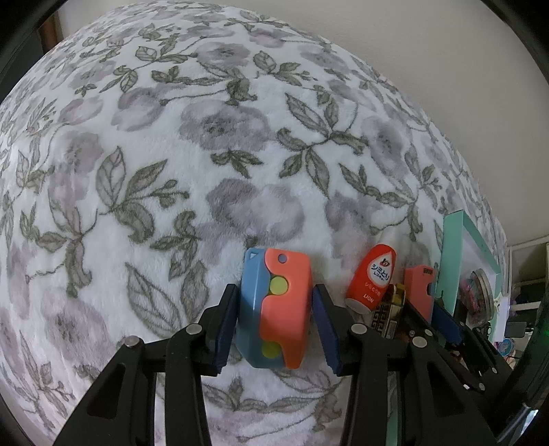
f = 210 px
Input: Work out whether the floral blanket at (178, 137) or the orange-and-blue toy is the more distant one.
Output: the floral blanket
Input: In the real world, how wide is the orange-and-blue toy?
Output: around 39 mm
